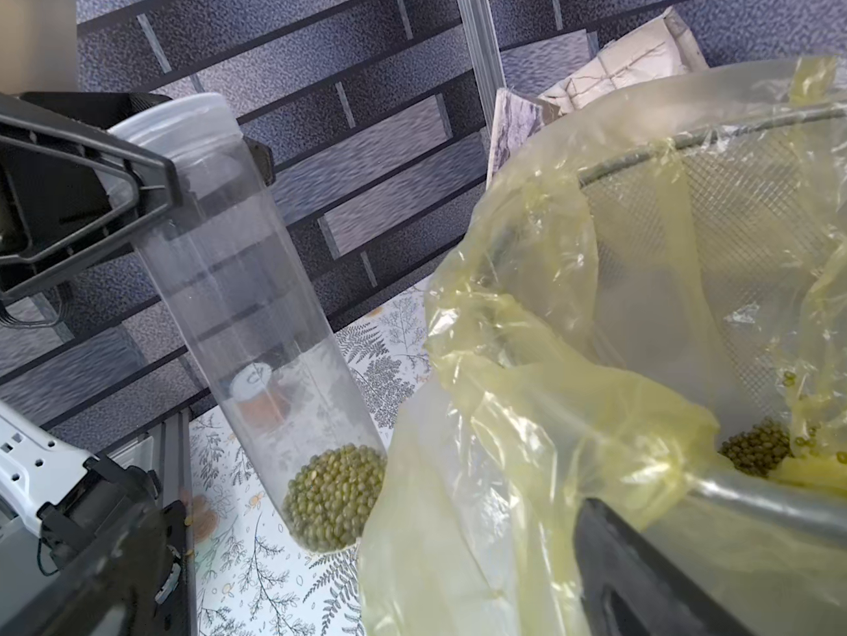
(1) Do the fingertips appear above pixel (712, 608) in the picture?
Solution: Yes
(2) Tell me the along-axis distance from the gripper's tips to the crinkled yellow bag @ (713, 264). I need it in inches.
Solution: 7.1 inches
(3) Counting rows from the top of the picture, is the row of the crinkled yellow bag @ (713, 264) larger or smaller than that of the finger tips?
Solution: Smaller
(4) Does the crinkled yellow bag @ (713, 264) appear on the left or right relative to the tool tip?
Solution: Right
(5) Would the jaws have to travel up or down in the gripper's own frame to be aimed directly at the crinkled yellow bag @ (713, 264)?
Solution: Down
